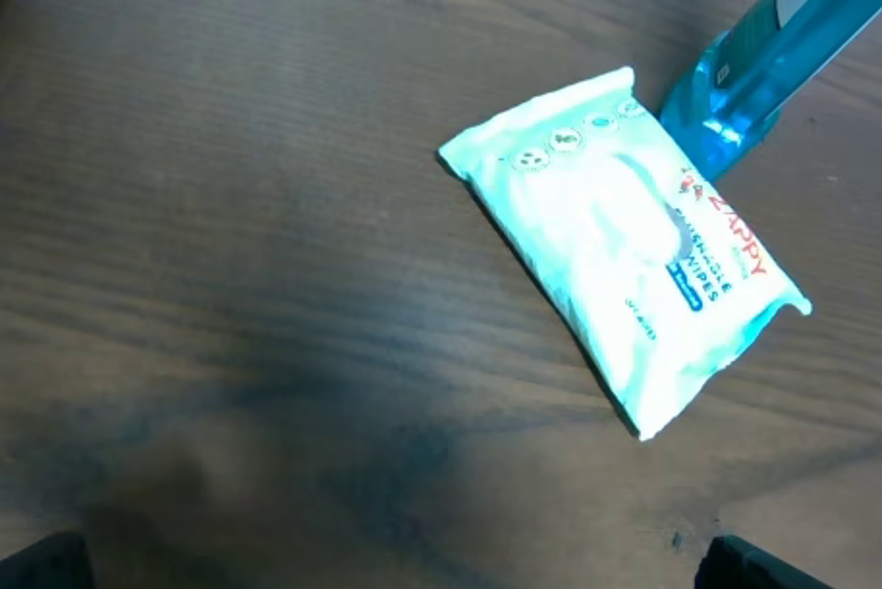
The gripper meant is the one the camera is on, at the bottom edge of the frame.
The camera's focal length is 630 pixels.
In the direction the gripper is pointing, how far off is the bottle? Report lengths in mm. Return JSON.
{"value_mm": 166}
Where does the bottle sit, left or right, with respect to the gripper? Return JSON.
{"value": "right"}
